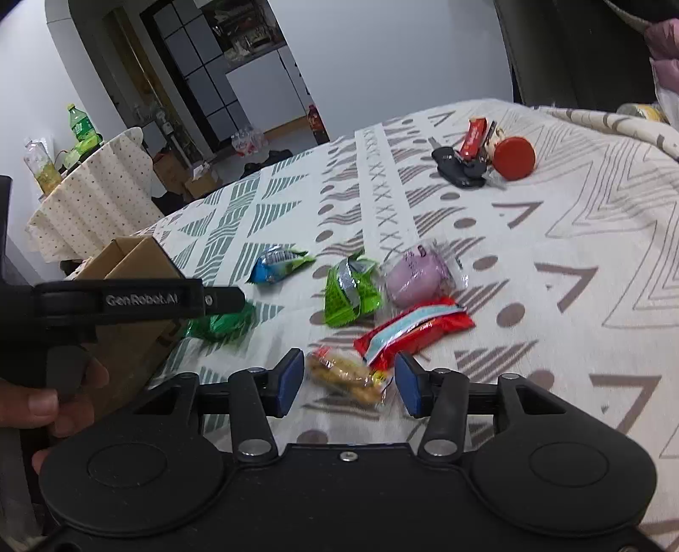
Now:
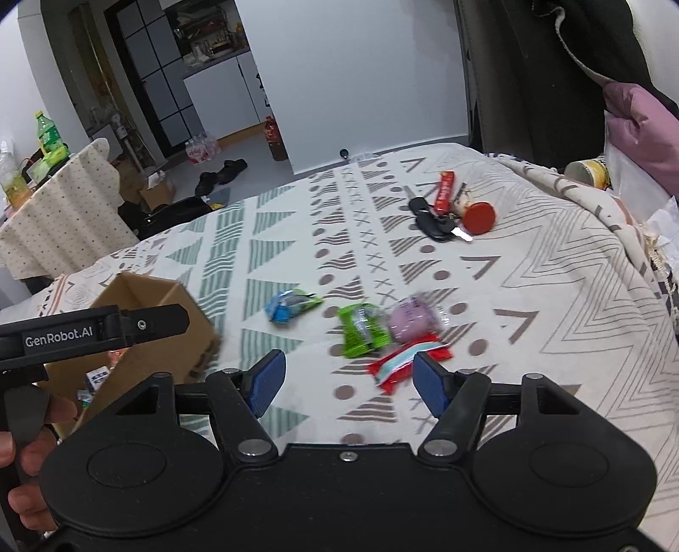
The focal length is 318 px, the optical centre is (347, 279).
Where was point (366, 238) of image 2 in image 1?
[379, 191]
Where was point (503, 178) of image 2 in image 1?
[543, 119]
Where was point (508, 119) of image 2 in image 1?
[546, 70]
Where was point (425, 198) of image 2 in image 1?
[452, 147]
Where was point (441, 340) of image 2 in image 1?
[460, 304]
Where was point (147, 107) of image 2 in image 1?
[192, 104]
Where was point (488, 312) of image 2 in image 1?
[526, 267]
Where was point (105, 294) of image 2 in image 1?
[98, 260]
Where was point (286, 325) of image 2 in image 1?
[270, 288]
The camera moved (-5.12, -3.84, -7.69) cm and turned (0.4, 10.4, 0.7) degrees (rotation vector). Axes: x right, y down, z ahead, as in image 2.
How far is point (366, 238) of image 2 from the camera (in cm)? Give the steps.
In image 1: (379, 191)
Lens distortion: small
Without the rotation = (379, 191) rotated by (-0.4, -10.4, -0.7) degrees = (320, 193)
Disparity in x = 320 - 366 = -46 px
Pixels from centre = 320 - 347 = -27 px
Depth = (focal length * move right - pixels from centre * move ahead) / disparity = (318 * (-5.12) - (-27) * (-7.69)) / (-46) = (-1628.16 - 207.63) / (-46) = -1835.79 / (-46) = 39.9 cm
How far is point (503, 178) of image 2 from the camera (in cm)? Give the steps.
In image 1: (543, 119)
Lens distortion: too large to triangulate
Depth: about 37.4 cm
